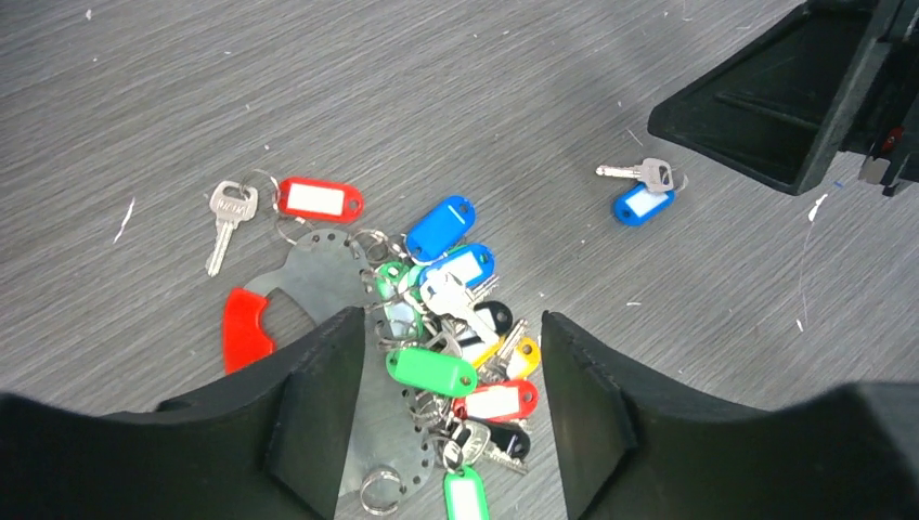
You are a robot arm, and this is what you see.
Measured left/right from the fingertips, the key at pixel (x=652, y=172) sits 0.13 m to the right.
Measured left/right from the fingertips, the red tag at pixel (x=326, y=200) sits 0.07 m to the left.
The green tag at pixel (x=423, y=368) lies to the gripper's left.
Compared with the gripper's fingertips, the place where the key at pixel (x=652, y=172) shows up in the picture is higher.
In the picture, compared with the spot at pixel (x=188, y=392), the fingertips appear higher.
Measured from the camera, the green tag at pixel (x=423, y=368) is 0.24 m away.
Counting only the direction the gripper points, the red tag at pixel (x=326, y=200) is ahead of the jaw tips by 0.11 m.
